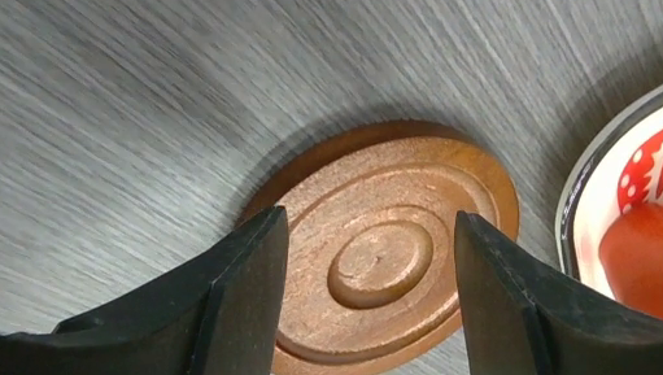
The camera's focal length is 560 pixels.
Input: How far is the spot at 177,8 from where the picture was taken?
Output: 5.4 in
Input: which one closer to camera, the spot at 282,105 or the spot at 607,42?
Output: The spot at 282,105
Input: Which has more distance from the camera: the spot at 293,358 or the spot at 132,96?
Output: The spot at 293,358
